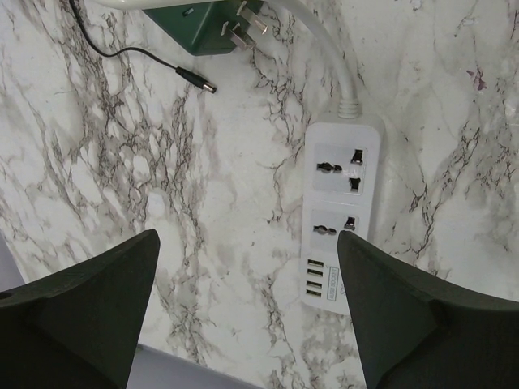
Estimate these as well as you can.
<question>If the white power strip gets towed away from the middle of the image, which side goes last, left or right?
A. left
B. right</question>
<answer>A</answer>
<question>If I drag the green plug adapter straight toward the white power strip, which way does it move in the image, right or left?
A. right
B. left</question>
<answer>A</answer>
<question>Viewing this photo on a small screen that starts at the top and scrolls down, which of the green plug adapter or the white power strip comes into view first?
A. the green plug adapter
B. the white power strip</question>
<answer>A</answer>
